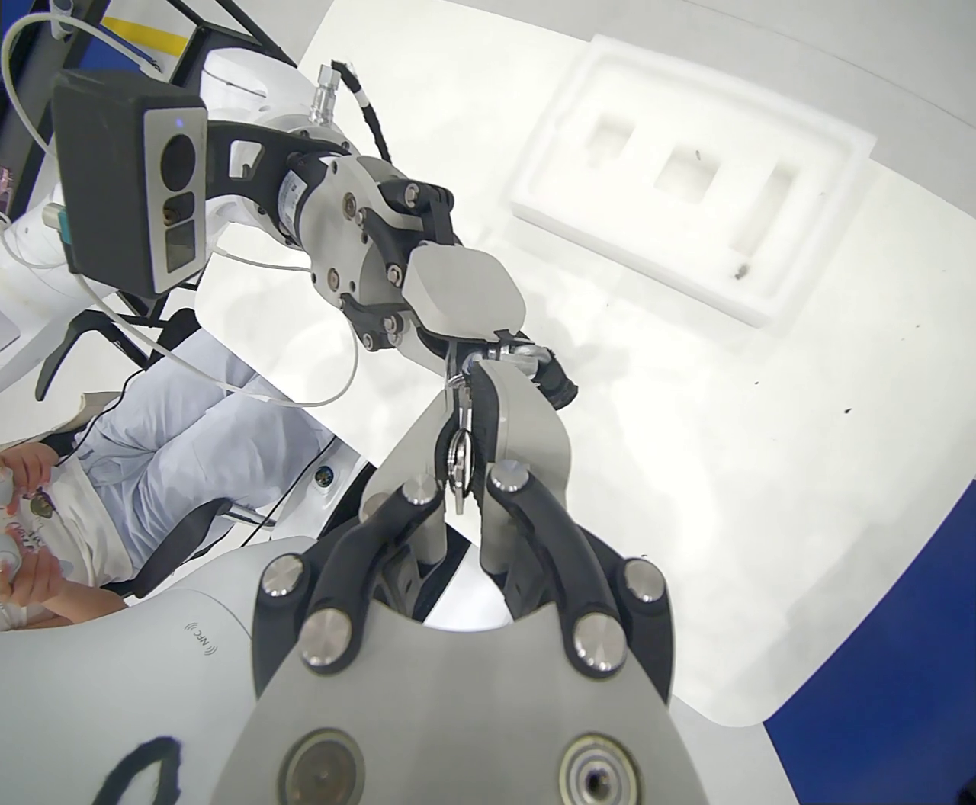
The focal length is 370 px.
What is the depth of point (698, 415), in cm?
39.3
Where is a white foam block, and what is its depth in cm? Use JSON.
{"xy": [717, 185], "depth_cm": 36.0}
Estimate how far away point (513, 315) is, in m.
0.158
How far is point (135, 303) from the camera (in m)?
0.925
